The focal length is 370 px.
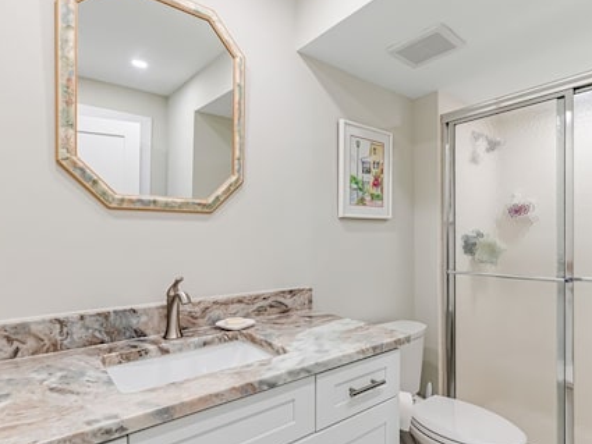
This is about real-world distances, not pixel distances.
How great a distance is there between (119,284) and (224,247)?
16.0 inches

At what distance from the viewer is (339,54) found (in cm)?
182

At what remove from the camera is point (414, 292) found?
2.31 metres

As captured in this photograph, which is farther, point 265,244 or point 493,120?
point 493,120

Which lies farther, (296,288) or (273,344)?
(296,288)

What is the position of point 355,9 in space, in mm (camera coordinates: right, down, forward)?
(245, -844, 1480)

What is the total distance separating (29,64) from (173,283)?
2.62 feet

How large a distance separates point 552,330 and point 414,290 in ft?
2.50

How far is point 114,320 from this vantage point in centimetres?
125

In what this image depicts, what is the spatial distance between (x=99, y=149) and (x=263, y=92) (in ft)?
2.38

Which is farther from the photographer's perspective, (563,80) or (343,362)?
(563,80)

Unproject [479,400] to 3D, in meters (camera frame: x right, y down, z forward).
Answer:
(1.09, 1.06, 2.08)

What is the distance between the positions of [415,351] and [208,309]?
1164 mm

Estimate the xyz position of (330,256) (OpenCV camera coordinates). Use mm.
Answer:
(186, 183, 1879)

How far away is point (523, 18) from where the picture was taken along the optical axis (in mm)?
1490

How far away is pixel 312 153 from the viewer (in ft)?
5.97

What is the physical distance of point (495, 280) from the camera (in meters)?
2.06

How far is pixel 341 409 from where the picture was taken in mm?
1058

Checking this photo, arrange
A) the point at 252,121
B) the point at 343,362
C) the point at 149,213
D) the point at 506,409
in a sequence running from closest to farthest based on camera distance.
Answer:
1. the point at 343,362
2. the point at 149,213
3. the point at 252,121
4. the point at 506,409

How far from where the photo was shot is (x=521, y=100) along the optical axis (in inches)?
77.2

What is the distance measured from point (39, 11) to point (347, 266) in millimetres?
1570

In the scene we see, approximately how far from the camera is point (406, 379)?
74.6 inches

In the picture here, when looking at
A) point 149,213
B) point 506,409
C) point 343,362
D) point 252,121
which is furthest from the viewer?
point 506,409
